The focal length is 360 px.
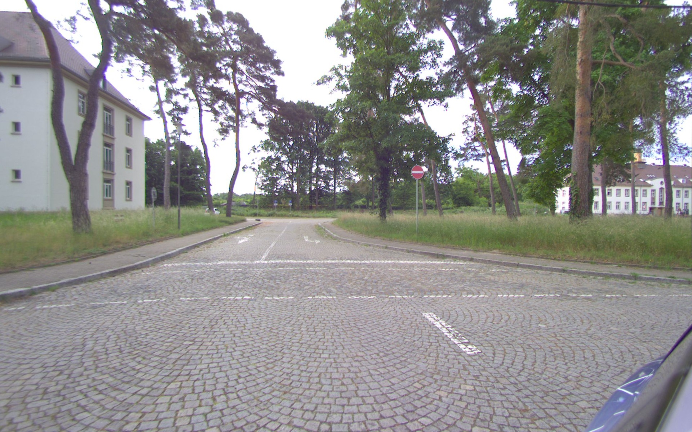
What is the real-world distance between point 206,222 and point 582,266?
21.8 m

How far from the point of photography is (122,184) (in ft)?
127

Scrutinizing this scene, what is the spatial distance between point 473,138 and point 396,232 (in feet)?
154

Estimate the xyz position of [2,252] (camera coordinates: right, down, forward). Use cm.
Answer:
(-817, 95, 863)

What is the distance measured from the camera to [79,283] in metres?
7.46

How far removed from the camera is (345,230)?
76.3 ft

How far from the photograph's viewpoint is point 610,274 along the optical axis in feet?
29.6

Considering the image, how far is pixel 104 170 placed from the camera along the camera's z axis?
116 feet

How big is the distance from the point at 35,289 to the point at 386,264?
763 centimetres

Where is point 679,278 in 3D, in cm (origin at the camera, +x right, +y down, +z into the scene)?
(795, 150, 840)

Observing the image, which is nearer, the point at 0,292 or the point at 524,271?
the point at 0,292

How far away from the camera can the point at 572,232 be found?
1150 cm

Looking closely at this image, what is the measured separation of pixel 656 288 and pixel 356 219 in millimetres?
20518

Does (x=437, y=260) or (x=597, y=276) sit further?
(x=437, y=260)

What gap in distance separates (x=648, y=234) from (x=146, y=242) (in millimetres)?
16584

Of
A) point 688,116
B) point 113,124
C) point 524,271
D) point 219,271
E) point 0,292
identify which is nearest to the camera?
point 0,292

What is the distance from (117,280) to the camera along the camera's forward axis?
24.8 ft

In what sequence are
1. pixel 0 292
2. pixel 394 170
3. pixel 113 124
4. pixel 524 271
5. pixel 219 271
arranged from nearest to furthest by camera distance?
1. pixel 0 292
2. pixel 219 271
3. pixel 524 271
4. pixel 394 170
5. pixel 113 124

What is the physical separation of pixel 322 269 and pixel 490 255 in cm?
611

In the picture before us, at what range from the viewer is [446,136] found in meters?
19.4

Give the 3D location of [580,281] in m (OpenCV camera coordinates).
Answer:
(5.40, 1.51, 8.09)

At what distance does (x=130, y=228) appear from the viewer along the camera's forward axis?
14.0 m

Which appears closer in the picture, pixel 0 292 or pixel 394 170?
pixel 0 292
